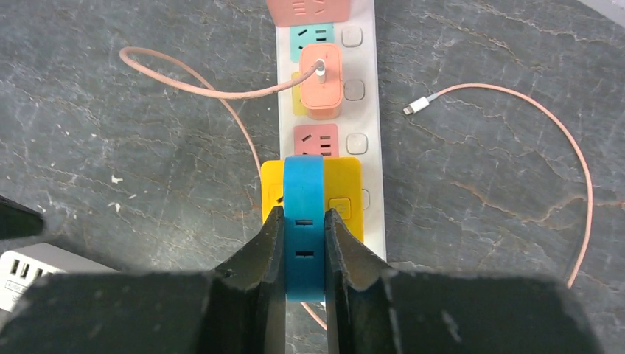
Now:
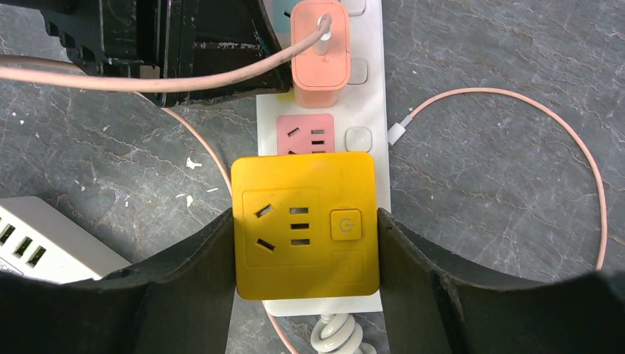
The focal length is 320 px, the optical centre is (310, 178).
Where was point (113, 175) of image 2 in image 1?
[63, 197]
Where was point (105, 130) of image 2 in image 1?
[53, 165]
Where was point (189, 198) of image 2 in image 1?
[117, 205]
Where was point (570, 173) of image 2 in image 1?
[409, 136]
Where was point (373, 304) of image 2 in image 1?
hidden
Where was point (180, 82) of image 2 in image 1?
moved
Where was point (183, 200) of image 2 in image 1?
[113, 208]
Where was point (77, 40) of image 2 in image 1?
moved
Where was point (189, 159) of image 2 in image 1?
[113, 176]
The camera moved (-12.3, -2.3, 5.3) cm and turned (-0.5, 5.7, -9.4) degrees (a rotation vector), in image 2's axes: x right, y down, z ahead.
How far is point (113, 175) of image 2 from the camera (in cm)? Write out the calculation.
Match in image 1: (63, 197)
Lens distortion: small
Corrected for the turn = (63, 197) rotated by (0.5, -5.7, 9.4) degrees = (8, 149)
Disparity in x = 8 - 113 = -105 px
Pixels from centre = 8 - 310 = -302 px
Depth = (focal length × move right - pixels from centre × move ahead) / disparity = (320 × (-12.3) - (-302) × 5.3) / (-105) = (-3936 - (-1600.6)) / (-105) = -2335.4 / (-105) = 22.2 cm
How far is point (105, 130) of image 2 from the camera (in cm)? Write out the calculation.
Match in image 1: (53, 165)
Lens distortion: small
Corrected for the turn = (53, 165) rotated by (0.5, -5.7, 9.4) degrees = (2, 112)
Disparity in x = 2 - 105 = -103 px
Pixels from centre = 2 - 310 = -308 px
Depth = (focal length × move right - pixels from centre × move ahead) / disparity = (320 × (-12.3) - (-308) × 5.3) / (-103) = (-3936 - (-1632.4)) / (-103) = -2303.6 / (-103) = 22.4 cm
